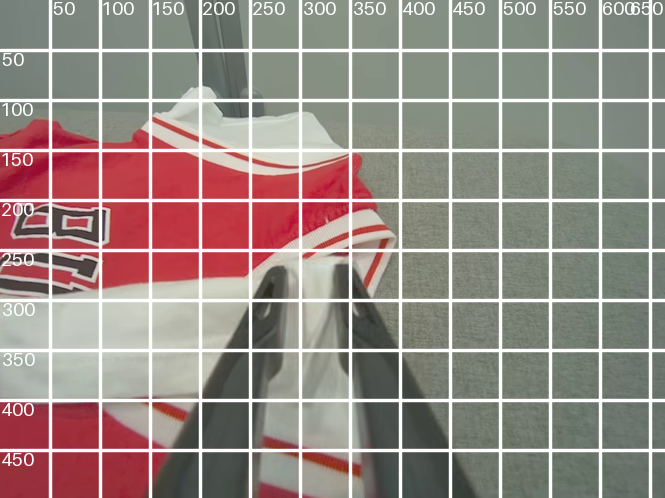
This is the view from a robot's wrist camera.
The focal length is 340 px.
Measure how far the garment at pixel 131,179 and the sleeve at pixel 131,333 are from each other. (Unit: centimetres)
11.0 cm
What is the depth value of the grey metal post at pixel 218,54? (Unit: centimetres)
45.7 cm
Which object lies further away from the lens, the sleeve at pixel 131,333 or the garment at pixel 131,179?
The garment
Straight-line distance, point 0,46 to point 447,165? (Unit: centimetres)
62.5 cm
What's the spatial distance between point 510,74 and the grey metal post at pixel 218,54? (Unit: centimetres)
41.4 cm
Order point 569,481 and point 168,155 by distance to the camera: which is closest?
Point 569,481
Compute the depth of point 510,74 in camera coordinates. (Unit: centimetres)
50.4 cm
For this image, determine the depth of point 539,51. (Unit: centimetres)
47.9 cm
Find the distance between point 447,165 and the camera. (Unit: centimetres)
24.8 cm
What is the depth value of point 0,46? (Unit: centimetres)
42.2 cm
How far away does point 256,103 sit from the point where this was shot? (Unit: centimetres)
51.2 cm
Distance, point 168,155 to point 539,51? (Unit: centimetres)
51.5 cm
